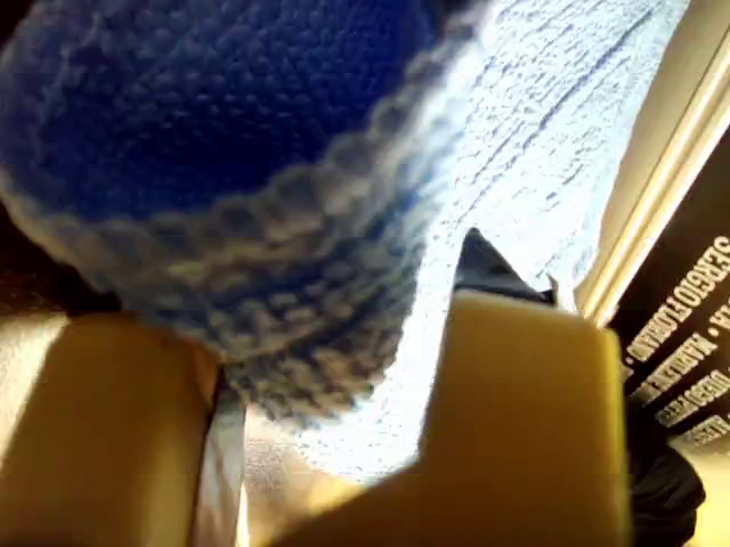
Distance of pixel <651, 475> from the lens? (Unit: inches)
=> It's 33.4 inches away.
